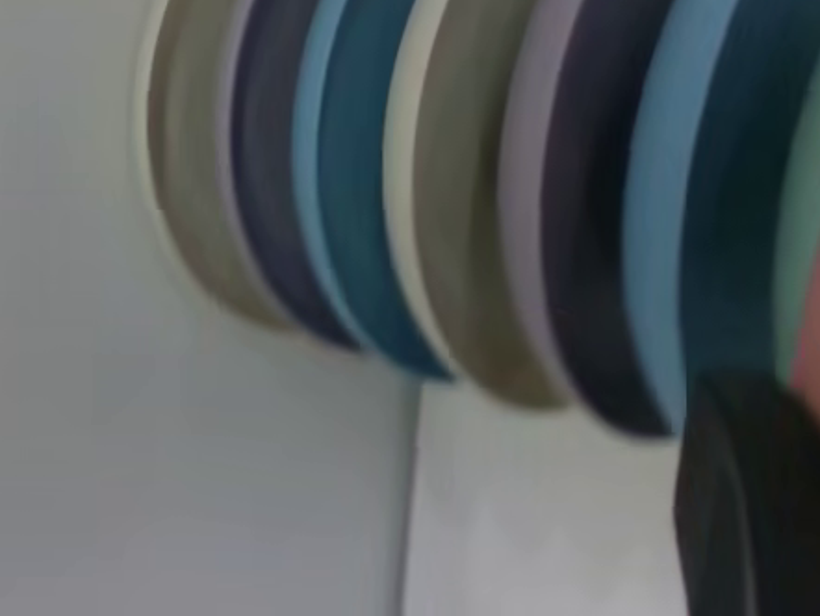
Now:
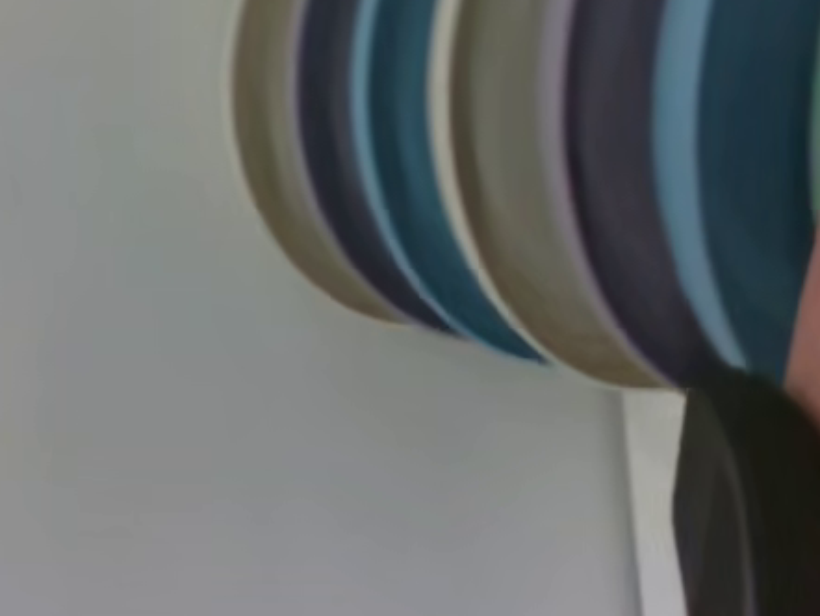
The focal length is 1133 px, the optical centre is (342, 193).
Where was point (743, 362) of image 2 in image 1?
[681, 376]
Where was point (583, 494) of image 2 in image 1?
[365, 540]
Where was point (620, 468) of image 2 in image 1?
[401, 518]
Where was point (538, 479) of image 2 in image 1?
[329, 519]
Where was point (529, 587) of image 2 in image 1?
out of view
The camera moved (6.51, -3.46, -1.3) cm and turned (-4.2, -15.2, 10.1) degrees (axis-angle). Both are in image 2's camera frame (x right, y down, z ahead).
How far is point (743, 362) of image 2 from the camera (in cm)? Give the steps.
Match in image 1: (681, 376)
Lens distortion: small
With the camera's turn undone = (681, 376) rotated by (4.2, 15.2, -10.1) degrees = (1065, 211)
Parallax in x = 1065 − 743 = 322 px
Pixels from centre = 1065 − 342 = 723 px
Depth = (focal length × move right − pixels from centre × move ahead) / parallax = (1133 × 6.51 − 723 × (-1.3)) / 322 = (7375.83 − (-939.9)) / 322 = 8315.73 / 322 = 25.8 cm
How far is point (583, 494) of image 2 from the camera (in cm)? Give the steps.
Match in image 1: (365, 540)
Lens distortion: small
With the camera's turn undone = (365, 540) rotated by (4.2, 15.2, -10.1) degrees = (726, 429)
Parallax in x = 726 − 583 = 143 px
Pixels from centre = 726 − 342 = 384 px
Depth = (focal length × move right − pixels from centre × move ahead) / parallax = (1133 × 6.51 − 384 × (-1.3)) / 143 = (7375.83 − (-499.2)) / 143 = 7875.03 / 143 = 55.1 cm
